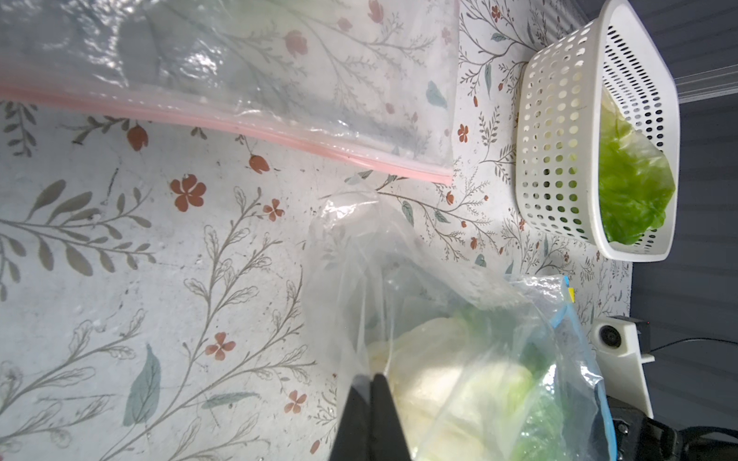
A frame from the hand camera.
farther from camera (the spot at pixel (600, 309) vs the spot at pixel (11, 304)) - The spot at pixel (600, 309).
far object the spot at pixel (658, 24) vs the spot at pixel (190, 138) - The spot at pixel (658, 24).
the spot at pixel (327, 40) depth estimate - 19.9 cm.
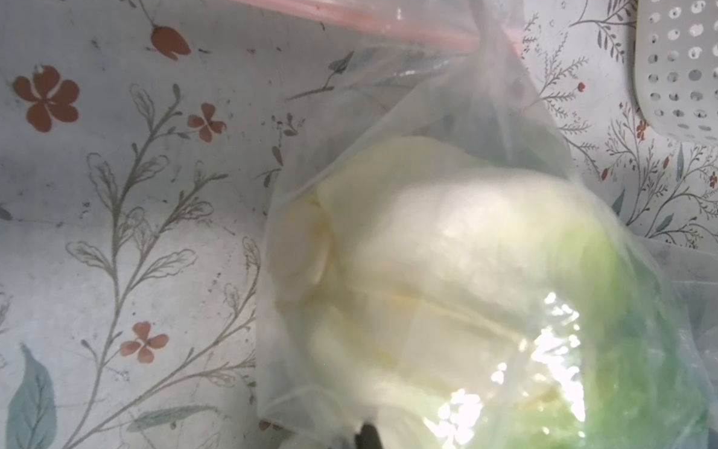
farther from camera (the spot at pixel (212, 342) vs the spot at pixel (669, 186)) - The spot at pixel (669, 186).
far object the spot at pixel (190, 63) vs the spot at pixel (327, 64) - The spot at pixel (327, 64).
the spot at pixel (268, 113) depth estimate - 15.3 cm.
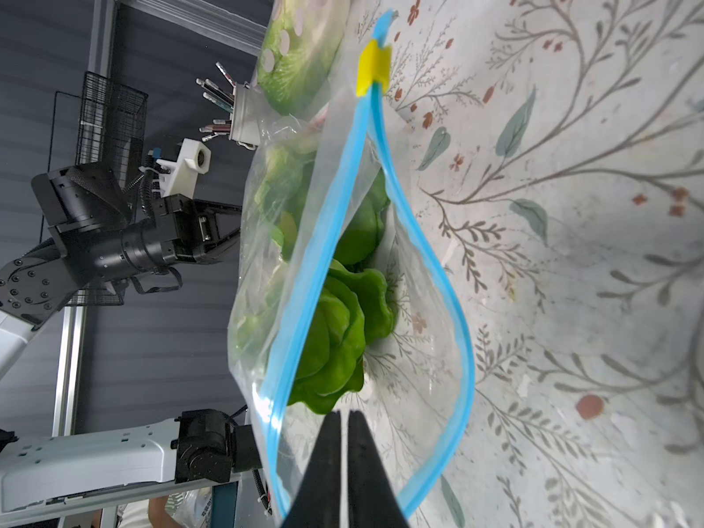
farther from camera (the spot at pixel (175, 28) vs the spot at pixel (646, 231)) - The spot at pixel (175, 28).
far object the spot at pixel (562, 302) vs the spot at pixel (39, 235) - The spot at pixel (39, 235).
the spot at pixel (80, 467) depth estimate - 36.2 cm.
